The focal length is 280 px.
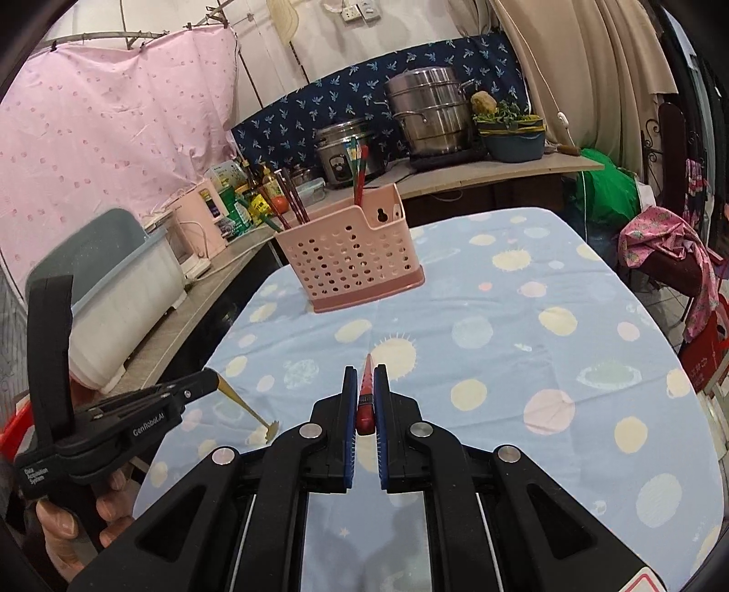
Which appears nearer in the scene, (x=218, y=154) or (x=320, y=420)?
(x=320, y=420)

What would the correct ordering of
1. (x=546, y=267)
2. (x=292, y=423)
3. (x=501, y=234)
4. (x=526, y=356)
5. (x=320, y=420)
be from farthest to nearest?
(x=501, y=234) → (x=546, y=267) → (x=292, y=423) → (x=526, y=356) → (x=320, y=420)

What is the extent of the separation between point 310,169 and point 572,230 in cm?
112.3

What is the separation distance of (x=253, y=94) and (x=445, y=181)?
1205 mm

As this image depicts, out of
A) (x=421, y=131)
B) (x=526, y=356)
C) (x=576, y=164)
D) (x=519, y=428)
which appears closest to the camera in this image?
(x=519, y=428)

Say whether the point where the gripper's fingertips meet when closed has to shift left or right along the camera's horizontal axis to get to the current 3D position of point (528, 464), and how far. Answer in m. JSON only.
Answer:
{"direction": "right", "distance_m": 0.043}

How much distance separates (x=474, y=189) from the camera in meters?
0.79

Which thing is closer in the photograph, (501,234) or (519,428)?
(519,428)

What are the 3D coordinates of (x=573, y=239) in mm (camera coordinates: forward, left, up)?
(367, -344, 110)

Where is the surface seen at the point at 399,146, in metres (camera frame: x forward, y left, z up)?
(1.198, -0.160, 0.764)

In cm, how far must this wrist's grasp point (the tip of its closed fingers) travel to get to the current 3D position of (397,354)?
19.6

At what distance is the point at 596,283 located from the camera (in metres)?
0.28

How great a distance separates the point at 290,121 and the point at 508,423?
144.9 centimetres

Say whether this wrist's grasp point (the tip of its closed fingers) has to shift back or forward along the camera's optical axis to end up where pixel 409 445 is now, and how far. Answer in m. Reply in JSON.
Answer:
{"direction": "back", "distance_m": 0.054}

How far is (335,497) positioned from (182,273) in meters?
0.62

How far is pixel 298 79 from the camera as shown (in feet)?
3.47

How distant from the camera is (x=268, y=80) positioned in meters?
1.06

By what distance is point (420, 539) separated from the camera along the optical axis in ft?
0.51

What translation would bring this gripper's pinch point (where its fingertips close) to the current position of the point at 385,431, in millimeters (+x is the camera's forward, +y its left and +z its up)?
(-48, -5, -2)

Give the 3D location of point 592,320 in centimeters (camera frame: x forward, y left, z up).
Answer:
(24.1, -25.3, -1.6)

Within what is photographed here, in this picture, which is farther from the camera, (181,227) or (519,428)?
(181,227)

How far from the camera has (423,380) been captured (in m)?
0.28

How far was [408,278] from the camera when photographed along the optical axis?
413 mm

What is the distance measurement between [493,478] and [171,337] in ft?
1.85

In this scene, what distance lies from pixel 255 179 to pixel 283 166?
8.26 inches

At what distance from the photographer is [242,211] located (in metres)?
0.96

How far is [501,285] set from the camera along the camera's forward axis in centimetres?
34.4
